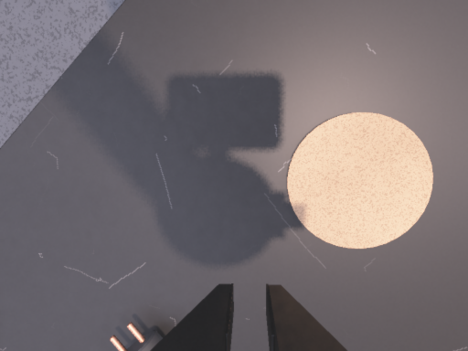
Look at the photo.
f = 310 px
How far away along the pointing direction is the coaster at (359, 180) from the gripper fingertips?
[1] 0.094 m [2] 0.141 m
1
Is the coaster leftwards compared to the claw?
[1] Yes [2] No
2
To get the tool pointing straight at the spot at (147, 45), which way do I go and by how much?
[1] left: 0.069 m; up: 0.115 m [2] right: 0.069 m; down: 0.115 m [3] right: 0.069 m; up: 0.115 m [4] left: 0.069 m; down: 0.115 m
1
